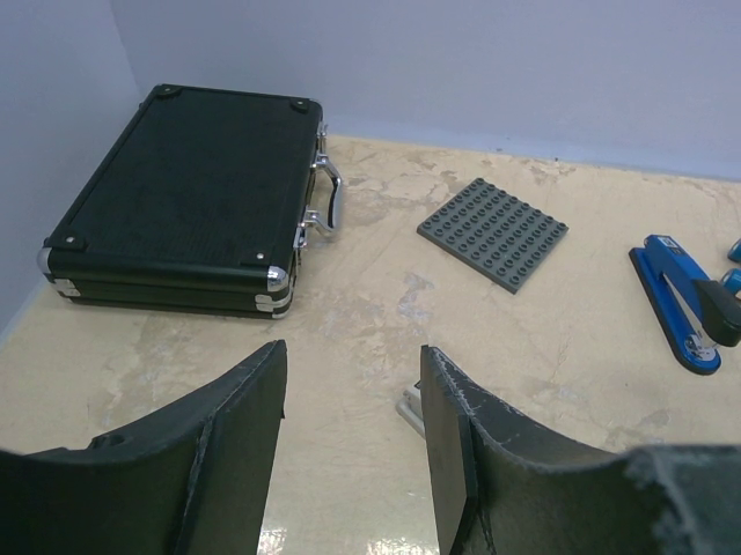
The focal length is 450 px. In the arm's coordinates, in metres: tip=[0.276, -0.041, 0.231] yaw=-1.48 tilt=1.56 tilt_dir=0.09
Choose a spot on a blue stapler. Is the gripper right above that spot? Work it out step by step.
Blue stapler: at (698, 312)
Spot straight below the gripper: (342, 522)
Gap right in the picture ~ 0.317 m
Gap up in the picture ~ 0.164 m
Picture right, in the arm's axes = (cos(yaw), sin(yaw)) = (cos(-1.48), sin(-1.48)) = (0.091, -0.996)
Picture up, in the arm's axes = (-sin(yaw), cos(yaw)) = (0.996, 0.091)
Move = gap right * picture right + gap up * picture up = 0.317 * (0.091, -0.996) + 0.164 * (0.996, 0.091) = (0.192, -0.301) m
Target = tip + move = (0.276, -0.041) + (0.192, -0.301) = (0.468, -0.342) m
Length of the move = sqrt(0.192**2 + (-0.301)**2) = 0.357 m
Lined up (within 0.02 m)? 0.357 >= 0.02, so no
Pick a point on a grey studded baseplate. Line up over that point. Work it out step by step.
Grey studded baseplate: at (484, 226)
Spot straight below the gripper: (342, 522)
Gap right in the picture ~ 0.147 m
Gap up in the picture ~ 0.300 m
Picture right, in the arm's axes = (cos(yaw), sin(yaw)) = (cos(-1.48), sin(-1.48)) = (0.091, -0.996)
Picture up, in the arm's axes = (-sin(yaw), cos(yaw)) = (0.996, 0.091)
Move = gap right * picture right + gap up * picture up = 0.147 * (0.091, -0.996) + 0.300 * (0.996, 0.091) = (0.312, -0.119) m
Target = tip + move = (0.276, -0.041) + (0.312, -0.119) = (0.588, -0.160) m
Length of the move = sqrt(0.312**2 + (-0.119)**2) = 0.334 m
Lined up before the move (within 0.02 m)? 0.334 >= 0.02, so no
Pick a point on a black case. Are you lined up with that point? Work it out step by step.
Black case: at (191, 220)
Spot straight below the gripper: (342, 522)
Gap right in the picture ~ -0.144 m
Gap up in the picture ~ 0.228 m
Picture right, in the arm's axes = (cos(yaw), sin(yaw)) = (cos(-1.48), sin(-1.48)) = (0.091, -0.996)
Picture up, in the arm's axes = (-sin(yaw), cos(yaw)) = (0.996, 0.091)
Move = gap right * picture right + gap up * picture up = -0.144 * (0.091, -0.996) + 0.228 * (0.996, 0.091) = (0.214, 0.164) m
Target = tip + move = (0.276, -0.041) + (0.214, 0.164) = (0.490, 0.123) m
Length of the move = sqrt(0.214**2 + 0.164**2) = 0.270 m
Lined up (within 0.02 m)? 0.270 >= 0.02, so no
